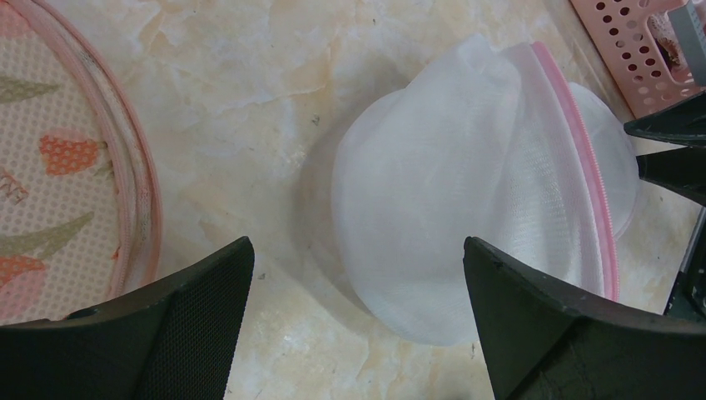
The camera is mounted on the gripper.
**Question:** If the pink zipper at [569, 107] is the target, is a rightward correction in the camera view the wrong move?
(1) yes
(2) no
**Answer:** (2) no

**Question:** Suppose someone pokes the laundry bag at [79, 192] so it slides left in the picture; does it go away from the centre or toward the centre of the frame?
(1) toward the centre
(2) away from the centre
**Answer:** (2) away from the centre

